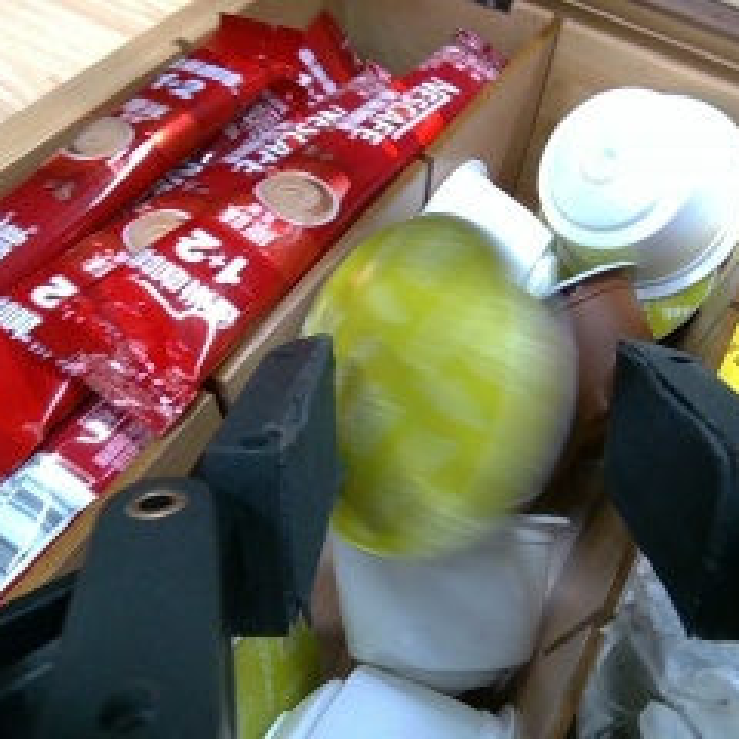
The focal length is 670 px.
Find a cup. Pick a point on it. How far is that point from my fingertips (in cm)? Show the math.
Where the fingertips would meet: pixel (470, 408), depth ≈ 11.2 cm
Cup: pixel (648, 161), depth ≈ 14.7 cm
Ahead = object depth - fingertip depth = 14.7 - 11.2 = 3.5 cm
Right of the fingertips ≈ 4.2 cm
Down from the fingertips ≈ -5.2 cm
Straight-line distance = √(ahead² + right² + down²) = √(3.5² + 4.2² + (-5.2)²) = 7.5 cm
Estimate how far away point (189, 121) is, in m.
0.142
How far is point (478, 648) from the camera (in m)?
0.120
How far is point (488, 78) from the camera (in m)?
0.177
